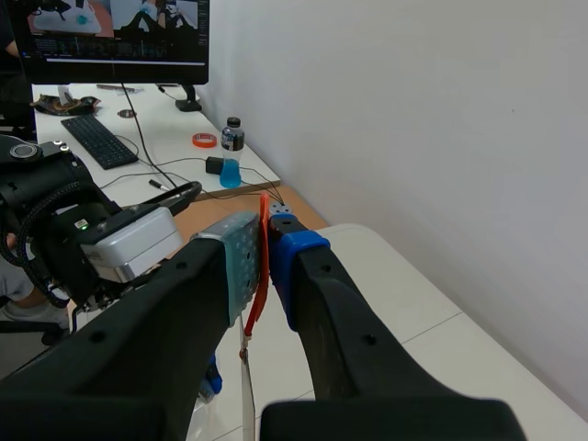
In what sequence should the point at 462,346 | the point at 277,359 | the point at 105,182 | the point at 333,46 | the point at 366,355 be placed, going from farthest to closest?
the point at 105,182 > the point at 333,46 > the point at 462,346 > the point at 277,359 > the point at 366,355

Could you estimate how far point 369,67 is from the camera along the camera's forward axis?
832mm

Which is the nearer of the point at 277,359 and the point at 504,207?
the point at 277,359

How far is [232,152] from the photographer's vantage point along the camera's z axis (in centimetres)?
109.3

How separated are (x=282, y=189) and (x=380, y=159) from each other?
43.2cm

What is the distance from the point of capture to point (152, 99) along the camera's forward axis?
161.7 cm

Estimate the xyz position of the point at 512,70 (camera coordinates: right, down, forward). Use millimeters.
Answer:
(350, -244, 584)

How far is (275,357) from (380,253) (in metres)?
0.31

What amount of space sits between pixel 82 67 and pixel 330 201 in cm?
95.1

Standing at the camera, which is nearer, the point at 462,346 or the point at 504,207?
the point at 462,346

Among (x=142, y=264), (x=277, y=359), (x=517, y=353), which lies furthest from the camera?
(x=517, y=353)

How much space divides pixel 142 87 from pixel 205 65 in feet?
1.68

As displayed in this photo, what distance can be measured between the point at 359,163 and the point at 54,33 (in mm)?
1037

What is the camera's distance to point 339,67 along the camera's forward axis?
0.91 metres

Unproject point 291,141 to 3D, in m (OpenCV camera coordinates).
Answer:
(-0.025, -0.252, 1.171)

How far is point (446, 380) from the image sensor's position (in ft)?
1.61

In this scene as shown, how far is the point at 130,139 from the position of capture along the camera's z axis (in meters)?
1.29

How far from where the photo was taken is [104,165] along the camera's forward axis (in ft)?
3.67

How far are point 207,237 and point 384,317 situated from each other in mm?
513

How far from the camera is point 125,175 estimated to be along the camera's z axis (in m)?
1.11

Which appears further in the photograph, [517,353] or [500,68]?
[517,353]

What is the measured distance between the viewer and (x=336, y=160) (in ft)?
3.29

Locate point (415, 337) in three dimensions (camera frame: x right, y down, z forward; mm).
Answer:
(177, 181, 544)
